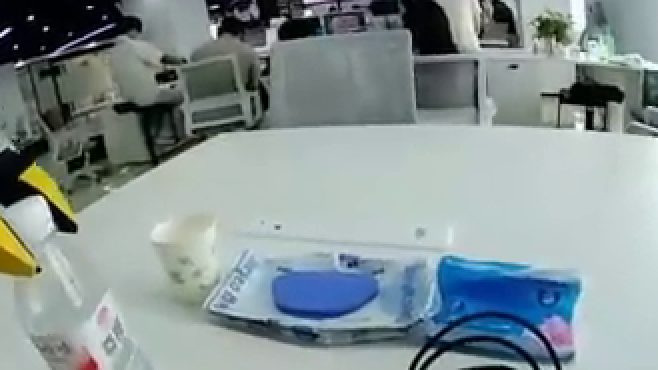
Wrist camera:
With left and right reversed by mistake, which of the blue tissue pack at (507, 295) or the paper cup at (187, 251) would be picked as 'the one on the left'? -> the blue tissue pack
To pass between the blue tissue pack at (507, 295) and the blue disc at (321, 291) without going around either, which side of the blue tissue pack at (507, 295) should the fingers skim past, right or left? -> left
Pulled directly away from the camera, would the blue tissue pack at (507, 295) lead the way ahead of the white power strip at (365, 235)? -> no
Would it be a mistake to describe the paper cup at (187, 251) as being to the left of the white power strip at (365, 235) in this photo? -> no
